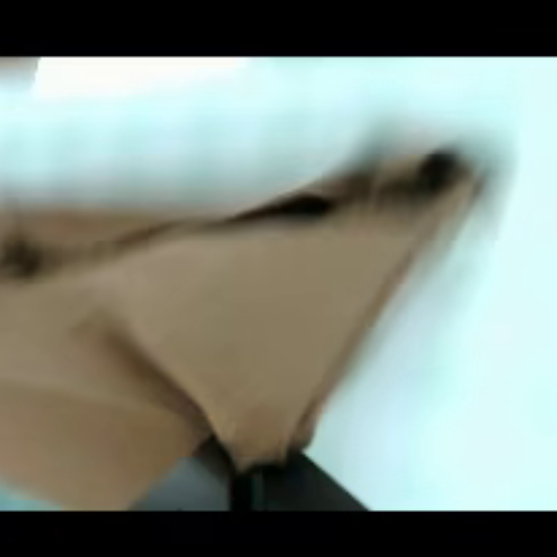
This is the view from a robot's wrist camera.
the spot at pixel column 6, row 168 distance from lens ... 61.3 cm.
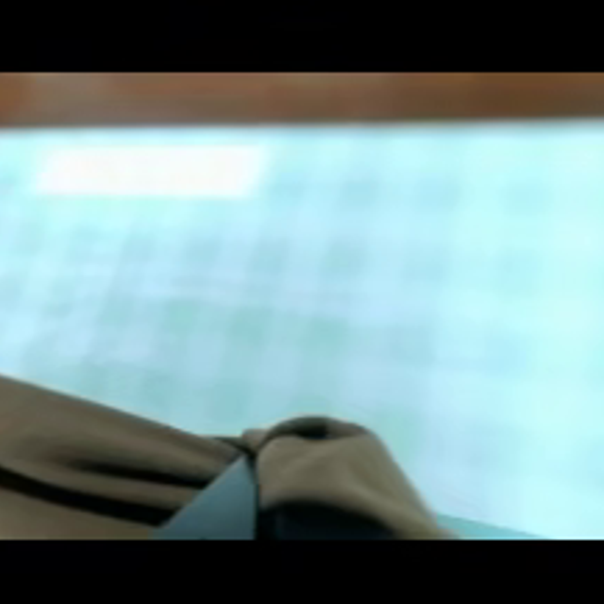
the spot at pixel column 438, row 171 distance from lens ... 60.6 cm.
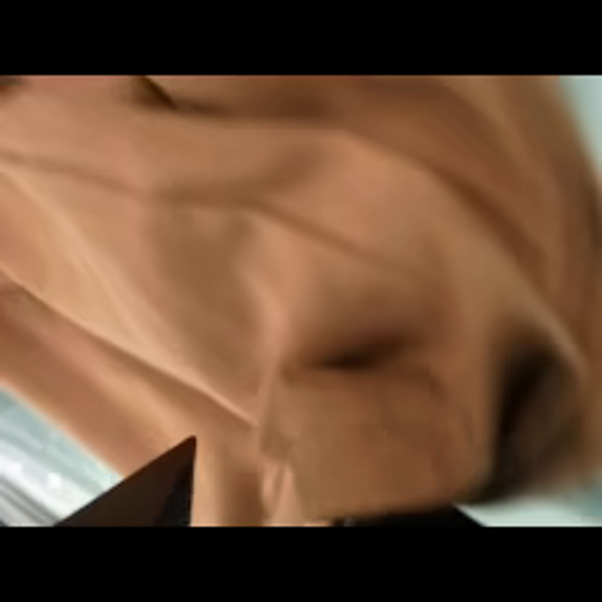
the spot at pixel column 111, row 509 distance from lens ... 13.7 cm.
